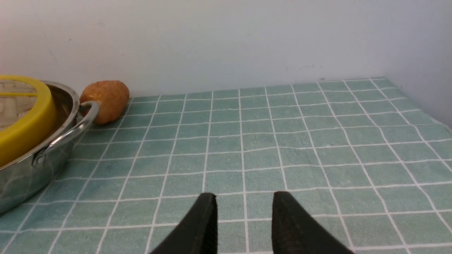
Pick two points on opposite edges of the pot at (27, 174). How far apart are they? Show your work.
Real span ≈ 15.6 cm
Edges: (16, 205), (73, 90)
Span in pixels = √((73 - 16)² + (205 - 90)²) = 128 px
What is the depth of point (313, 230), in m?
0.086
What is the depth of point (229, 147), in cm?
42.6
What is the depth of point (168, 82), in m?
0.569
